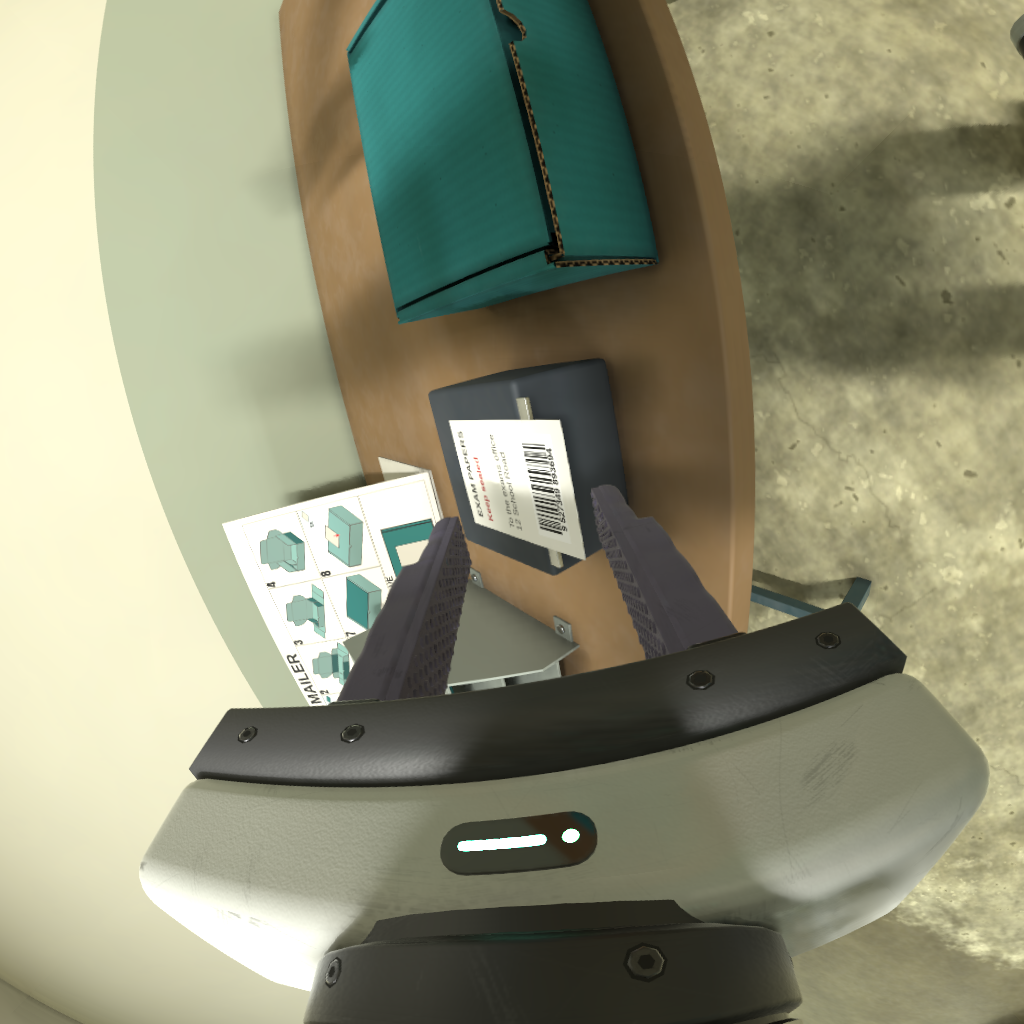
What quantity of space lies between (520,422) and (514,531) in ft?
0.255

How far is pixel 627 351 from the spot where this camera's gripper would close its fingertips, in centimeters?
13.1

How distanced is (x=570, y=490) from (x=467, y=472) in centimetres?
10.4

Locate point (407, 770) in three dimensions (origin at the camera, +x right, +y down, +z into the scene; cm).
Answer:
(-1.6, 3.9, 6.2)

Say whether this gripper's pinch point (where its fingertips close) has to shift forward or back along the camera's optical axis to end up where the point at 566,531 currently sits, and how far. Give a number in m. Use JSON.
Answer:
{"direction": "forward", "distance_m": 0.043}

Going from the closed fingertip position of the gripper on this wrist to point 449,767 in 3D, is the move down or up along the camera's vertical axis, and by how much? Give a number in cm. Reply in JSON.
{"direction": "down", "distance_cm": 3.1}

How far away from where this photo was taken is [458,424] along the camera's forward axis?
305 mm

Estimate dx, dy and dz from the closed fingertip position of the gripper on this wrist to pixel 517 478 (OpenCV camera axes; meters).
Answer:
(-0.005, -0.026, 0.063)

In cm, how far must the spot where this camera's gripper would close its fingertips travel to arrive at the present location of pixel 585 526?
8.9

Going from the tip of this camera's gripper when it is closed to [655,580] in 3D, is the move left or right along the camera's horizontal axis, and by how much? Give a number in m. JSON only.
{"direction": "right", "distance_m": 0.029}

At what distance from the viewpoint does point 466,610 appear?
0.528 m

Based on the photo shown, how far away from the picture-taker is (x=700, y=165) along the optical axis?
0.177m

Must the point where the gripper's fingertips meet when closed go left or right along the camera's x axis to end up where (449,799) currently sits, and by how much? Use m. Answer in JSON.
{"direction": "left", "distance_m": 0.016}

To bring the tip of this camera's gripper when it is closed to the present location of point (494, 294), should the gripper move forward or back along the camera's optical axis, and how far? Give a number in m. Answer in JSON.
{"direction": "forward", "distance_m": 0.046}

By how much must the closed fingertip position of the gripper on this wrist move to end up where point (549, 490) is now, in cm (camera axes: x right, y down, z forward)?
(1.2, -1.8, 4.2)

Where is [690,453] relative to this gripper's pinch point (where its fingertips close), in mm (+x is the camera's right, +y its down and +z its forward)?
(94, -40, 46)

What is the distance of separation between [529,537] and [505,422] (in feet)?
0.235

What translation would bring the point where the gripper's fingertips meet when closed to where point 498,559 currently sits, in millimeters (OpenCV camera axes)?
(-22, 45, 300)

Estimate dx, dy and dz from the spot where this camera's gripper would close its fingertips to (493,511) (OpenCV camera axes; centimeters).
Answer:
(-2.0, -0.7, 10.2)

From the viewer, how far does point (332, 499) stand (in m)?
0.563
